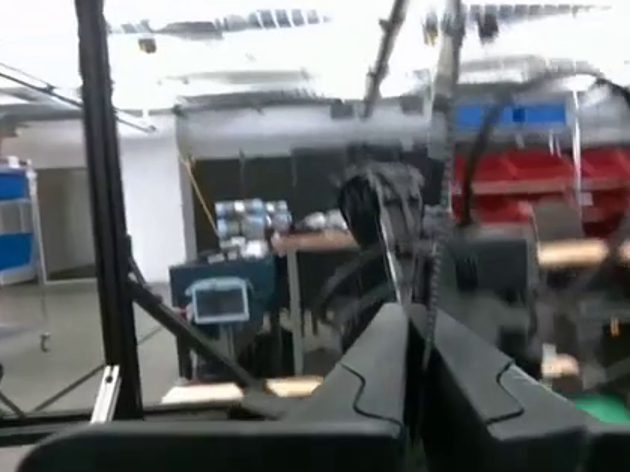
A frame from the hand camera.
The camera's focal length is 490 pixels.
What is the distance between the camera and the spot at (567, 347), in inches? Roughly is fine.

92 inches

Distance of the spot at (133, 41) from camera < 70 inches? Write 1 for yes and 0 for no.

0

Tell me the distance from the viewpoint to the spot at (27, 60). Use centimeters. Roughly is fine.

439 centimeters

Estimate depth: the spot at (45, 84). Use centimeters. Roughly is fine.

466 centimeters

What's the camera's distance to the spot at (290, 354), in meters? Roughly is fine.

2.92 meters

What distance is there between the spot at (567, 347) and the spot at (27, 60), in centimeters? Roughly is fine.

472 centimeters

